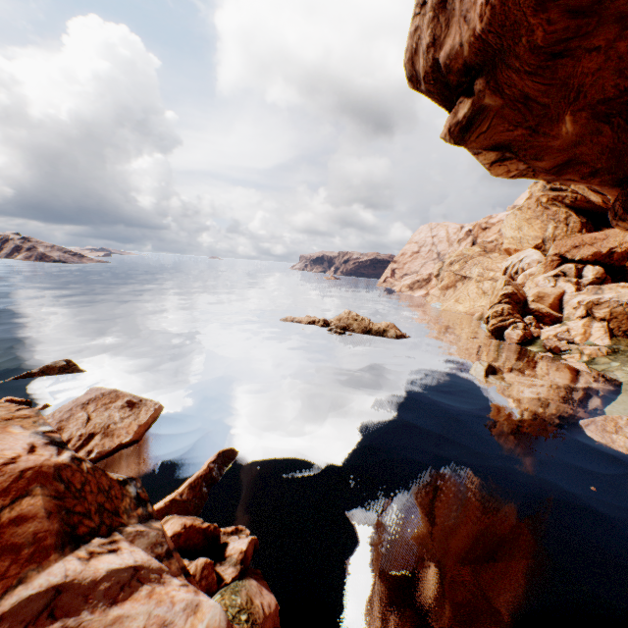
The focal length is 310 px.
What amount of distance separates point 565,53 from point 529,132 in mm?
4435

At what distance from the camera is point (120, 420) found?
538 inches

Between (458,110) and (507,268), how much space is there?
4912cm

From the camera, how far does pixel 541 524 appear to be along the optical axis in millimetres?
11570

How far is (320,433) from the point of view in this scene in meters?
16.5

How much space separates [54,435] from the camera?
437cm

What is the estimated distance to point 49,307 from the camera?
137 feet

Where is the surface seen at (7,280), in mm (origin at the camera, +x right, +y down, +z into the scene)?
(-62866, -6940, 64375)

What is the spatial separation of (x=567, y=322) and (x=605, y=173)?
26686mm

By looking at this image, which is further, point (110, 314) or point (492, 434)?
point (110, 314)

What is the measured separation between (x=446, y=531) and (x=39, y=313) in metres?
47.3

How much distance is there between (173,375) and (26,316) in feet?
89.0

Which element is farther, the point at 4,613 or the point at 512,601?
the point at 512,601

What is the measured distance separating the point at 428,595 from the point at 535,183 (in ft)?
256

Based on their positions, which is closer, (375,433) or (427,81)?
(375,433)

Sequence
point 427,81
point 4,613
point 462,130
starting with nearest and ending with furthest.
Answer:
point 4,613, point 462,130, point 427,81

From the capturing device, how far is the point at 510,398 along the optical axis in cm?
2302

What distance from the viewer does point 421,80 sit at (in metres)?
22.6

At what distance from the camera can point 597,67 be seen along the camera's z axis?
14359 mm

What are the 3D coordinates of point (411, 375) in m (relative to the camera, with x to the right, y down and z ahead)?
(8.23, 5.17, 26.45)

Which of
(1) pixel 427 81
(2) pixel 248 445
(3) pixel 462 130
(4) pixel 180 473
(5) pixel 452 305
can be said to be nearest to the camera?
(4) pixel 180 473

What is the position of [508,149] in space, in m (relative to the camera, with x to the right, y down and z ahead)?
(13.00, -10.97, 20.95)

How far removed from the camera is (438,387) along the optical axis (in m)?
24.3
